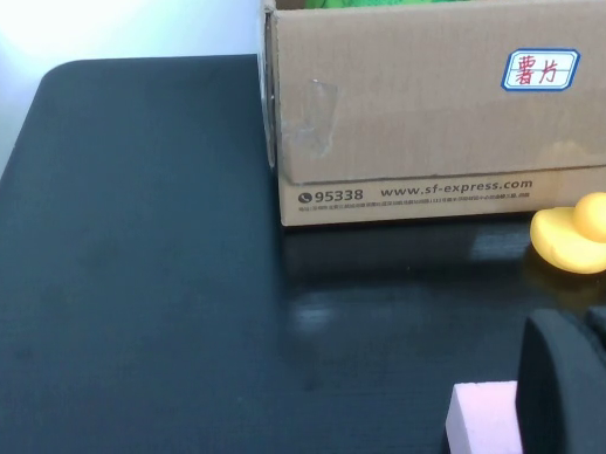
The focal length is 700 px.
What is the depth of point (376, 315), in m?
0.392
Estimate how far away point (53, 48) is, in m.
0.603
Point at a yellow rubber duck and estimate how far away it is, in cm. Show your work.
Position in the image: (580, 232)
Endpoints: (574, 208), (596, 272)
Size in pixels = √((596 - 574)² + (272 - 208)²) = 68 px
Physical size ≈ 3.9 cm
Depth = focal length × physical size / size in pixels = 700 × 3.9 / 68 = 40.1 cm
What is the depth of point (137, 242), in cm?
43.9
